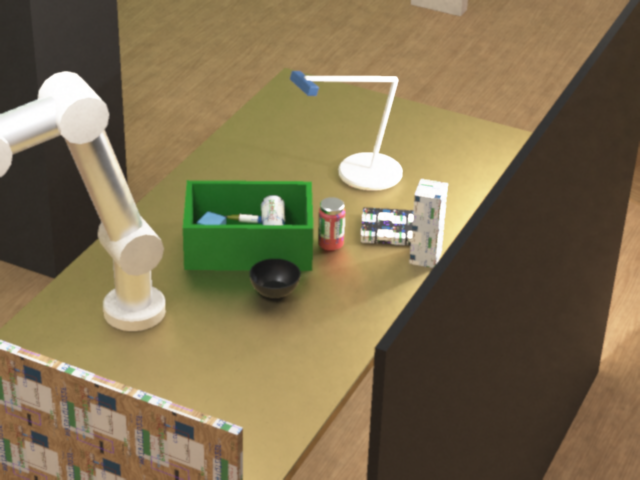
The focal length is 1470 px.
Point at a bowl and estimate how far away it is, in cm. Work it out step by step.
Pixel: (274, 277)
Opposite edges: (250, 278), (299, 278)
Span in the image = 299 - 250 = 49 px
True span ≈ 11.2 cm
Depth = focal length * true span / span in the image = 1470 * 11.2 / 49 = 336.0 cm
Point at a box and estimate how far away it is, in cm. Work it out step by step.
Pixel: (428, 223)
Opposite edges: (424, 265), (431, 181)
Span in the image = sqrt((431 - 424)^2 + (265 - 181)^2) = 84 px
True span ≈ 20.7 cm
Depth = focal length * true span / span in the image = 1470 * 20.7 / 84 = 362.2 cm
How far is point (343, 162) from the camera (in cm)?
379.7
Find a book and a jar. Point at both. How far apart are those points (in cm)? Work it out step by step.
Book: at (387, 226), depth ≈ 355.9 cm
Jar: at (331, 224), depth ≈ 345.5 cm
Offset in the image plane ≈ 13.7 cm
Depth offset = 355.9 - 345.5 = 10.4 cm
Distance = sqrt(offset in the image plane^2 + depth offset^2) = sqrt(13.7^2 + 10.4^2) = 17.2 cm
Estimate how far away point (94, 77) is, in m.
4.485
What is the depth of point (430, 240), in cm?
341.7
